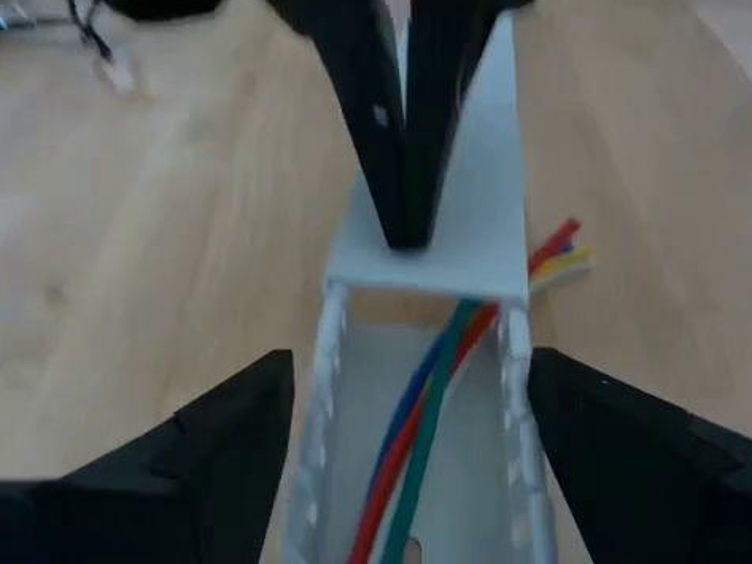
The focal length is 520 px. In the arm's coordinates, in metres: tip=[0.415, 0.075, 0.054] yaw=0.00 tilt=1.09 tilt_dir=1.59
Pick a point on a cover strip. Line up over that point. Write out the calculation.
Cover strip: at (455, 199)
Where the gripper would land: (415, 453)
Offset right in the picture ≈ 0.014 m
Offset up in the picture ≈ 0.053 m
Picture right, in the arm's axes = (cos(yaw), sin(yaw)) = (cos(0.00), sin(0.00)) = (1.000, 0.000)
Picture up, in the arm's axes = (-sin(yaw), cos(yaw)) = (0.000, 1.000)
Move = offset right × picture right + offset up × picture up = 0.014 × (1.000, 0.000) + 0.053 × (0.000, 1.000) = (0.014, 0.053) m
New position = tip + move = (0.415, 0.075) + (0.014, 0.053) = (0.429, 0.128) m
Distance to move = √(0.014² + 0.053²) = 0.055 m
Lined up to begin with (within 0.02 m)? 0.055 ≥ 0.02, so no
